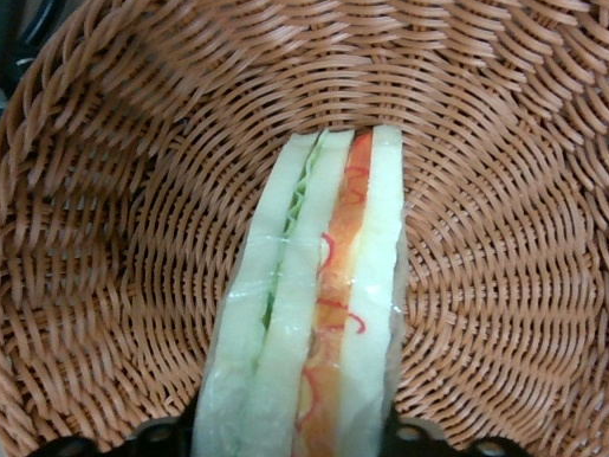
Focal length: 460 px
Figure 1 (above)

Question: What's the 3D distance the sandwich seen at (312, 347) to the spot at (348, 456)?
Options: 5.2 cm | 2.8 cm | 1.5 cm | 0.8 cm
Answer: 2.8 cm

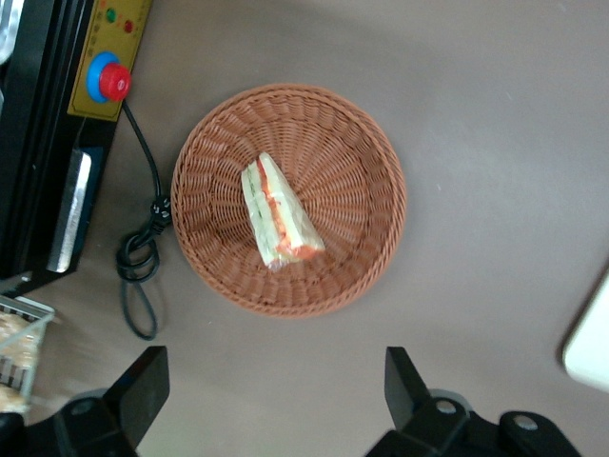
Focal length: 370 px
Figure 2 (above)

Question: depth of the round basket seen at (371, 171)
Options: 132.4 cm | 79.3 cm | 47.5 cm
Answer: 47.5 cm

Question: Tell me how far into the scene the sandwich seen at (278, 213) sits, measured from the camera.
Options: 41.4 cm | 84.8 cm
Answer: 41.4 cm

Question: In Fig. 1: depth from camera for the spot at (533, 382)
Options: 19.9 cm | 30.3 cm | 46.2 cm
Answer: 19.9 cm

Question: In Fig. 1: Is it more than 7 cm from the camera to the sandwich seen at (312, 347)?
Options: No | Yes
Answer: Yes

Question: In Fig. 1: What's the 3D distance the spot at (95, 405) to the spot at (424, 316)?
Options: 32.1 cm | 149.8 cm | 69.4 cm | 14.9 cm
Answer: 14.9 cm

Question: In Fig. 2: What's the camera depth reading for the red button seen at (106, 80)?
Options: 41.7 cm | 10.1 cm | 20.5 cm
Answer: 41.7 cm

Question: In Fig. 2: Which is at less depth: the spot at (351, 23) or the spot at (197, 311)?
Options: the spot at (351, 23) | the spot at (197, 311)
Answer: the spot at (351, 23)

